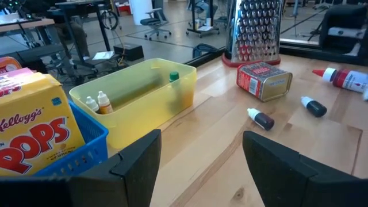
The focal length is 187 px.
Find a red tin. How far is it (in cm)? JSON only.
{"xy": [264, 80], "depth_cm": 32.3}
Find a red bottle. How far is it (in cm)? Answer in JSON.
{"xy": [345, 77], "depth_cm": 34.8}
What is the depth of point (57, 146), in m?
0.182
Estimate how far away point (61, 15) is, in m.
2.540
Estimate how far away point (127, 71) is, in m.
0.363
